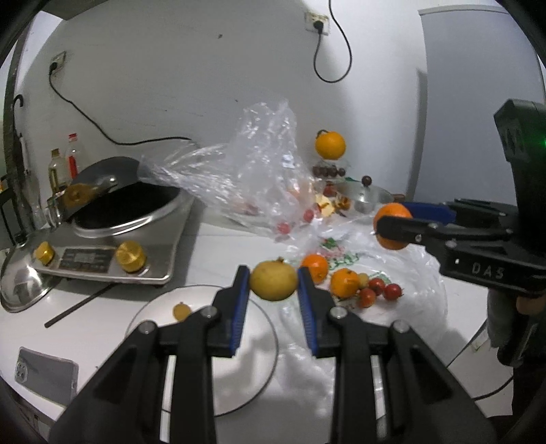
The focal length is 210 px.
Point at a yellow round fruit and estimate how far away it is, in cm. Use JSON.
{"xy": [273, 280], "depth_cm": 10.6}
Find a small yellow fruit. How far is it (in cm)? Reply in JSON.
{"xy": [181, 311], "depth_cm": 22.4}
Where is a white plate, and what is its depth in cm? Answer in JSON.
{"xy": [246, 359], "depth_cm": 19.3}
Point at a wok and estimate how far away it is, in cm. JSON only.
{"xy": [126, 218], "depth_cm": 29.5}
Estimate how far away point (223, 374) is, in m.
0.17
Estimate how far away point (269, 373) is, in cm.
16.1
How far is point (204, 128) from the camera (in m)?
0.59
